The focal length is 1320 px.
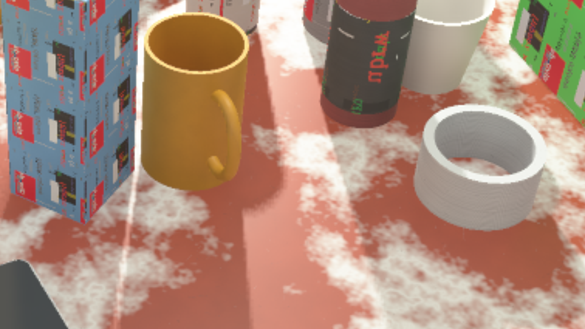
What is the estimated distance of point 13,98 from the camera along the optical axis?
92.9cm

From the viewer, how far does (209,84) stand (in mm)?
951

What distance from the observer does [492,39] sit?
1208 millimetres

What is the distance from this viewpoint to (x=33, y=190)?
3.216 feet

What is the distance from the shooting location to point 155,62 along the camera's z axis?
0.951 metres

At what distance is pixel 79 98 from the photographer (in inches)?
35.36
